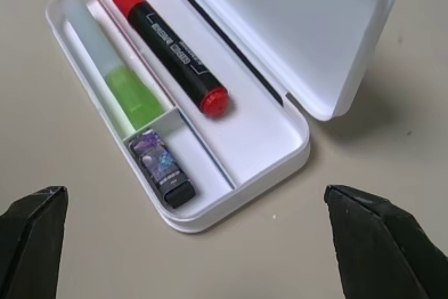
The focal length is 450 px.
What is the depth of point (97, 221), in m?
0.24
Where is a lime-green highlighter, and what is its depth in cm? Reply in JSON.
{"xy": [139, 103], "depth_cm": 24.5}
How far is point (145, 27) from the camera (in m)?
0.28
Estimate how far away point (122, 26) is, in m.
0.30
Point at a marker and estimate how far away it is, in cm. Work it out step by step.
Location: (208, 94)
Opposite edges: (158, 59), (181, 39)
Size in the image = √((181 − 158)² + (59 − 39)²) = 30 px
Actual size ≈ 1.7 cm
Distance = focal length × actual size ÷ size in the image = 450 × 1.7 ÷ 30 = 25.5 cm
